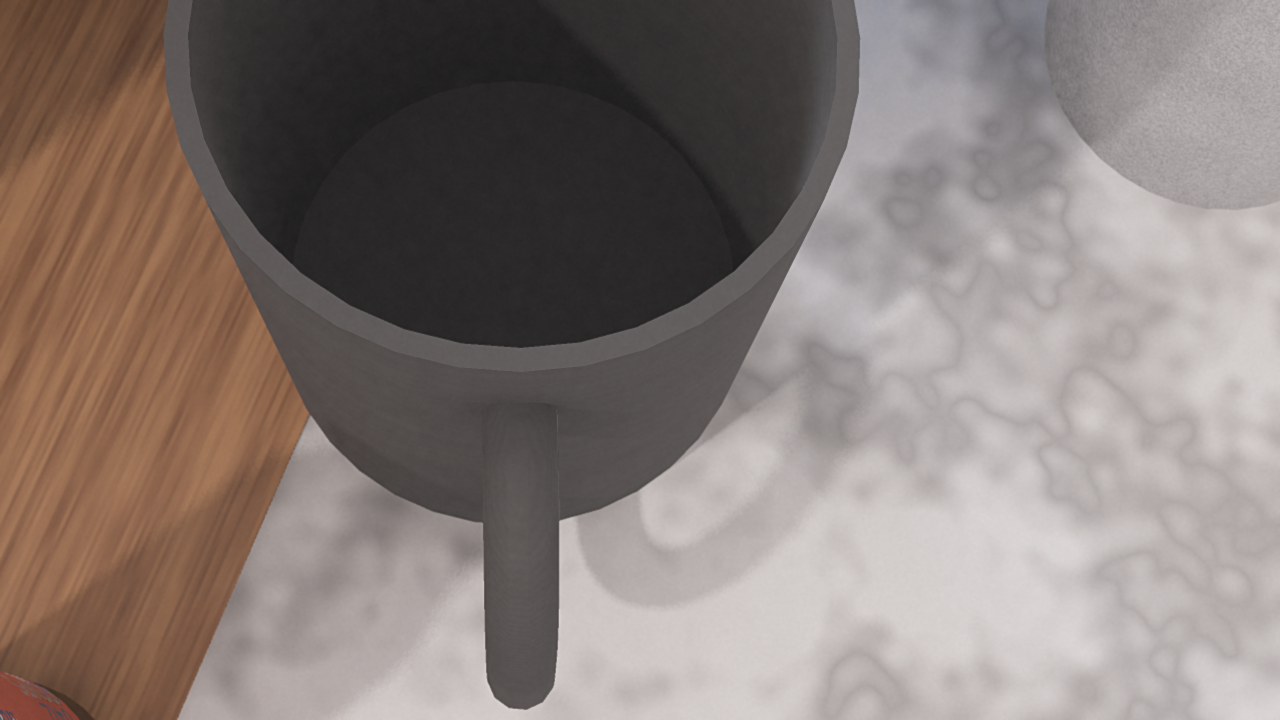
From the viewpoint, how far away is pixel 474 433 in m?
0.243

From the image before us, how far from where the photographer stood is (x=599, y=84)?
0.326m

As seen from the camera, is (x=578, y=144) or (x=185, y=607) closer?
(x=185, y=607)

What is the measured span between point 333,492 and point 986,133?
145 millimetres

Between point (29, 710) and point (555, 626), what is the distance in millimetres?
84

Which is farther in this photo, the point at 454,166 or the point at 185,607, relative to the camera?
the point at 454,166

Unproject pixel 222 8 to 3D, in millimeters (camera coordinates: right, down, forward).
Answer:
(-56, -48, 234)

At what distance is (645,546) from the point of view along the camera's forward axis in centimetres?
31.5

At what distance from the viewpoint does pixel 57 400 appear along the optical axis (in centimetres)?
31.4

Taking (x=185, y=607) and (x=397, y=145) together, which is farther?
(x=397, y=145)

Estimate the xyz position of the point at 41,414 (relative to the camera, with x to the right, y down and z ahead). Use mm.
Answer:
(-108, 10, 313)

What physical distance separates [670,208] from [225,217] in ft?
0.427

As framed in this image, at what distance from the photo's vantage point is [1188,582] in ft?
1.053

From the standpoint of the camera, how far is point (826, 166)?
0.717ft

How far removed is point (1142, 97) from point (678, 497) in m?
0.112

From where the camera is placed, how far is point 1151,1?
0.976 ft

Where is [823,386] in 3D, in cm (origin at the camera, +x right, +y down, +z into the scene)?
(3.5, 0.5, 32.6)

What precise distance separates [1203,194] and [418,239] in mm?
151

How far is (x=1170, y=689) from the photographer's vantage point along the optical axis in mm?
315

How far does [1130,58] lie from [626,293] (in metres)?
0.101

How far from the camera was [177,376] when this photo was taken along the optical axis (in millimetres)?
316
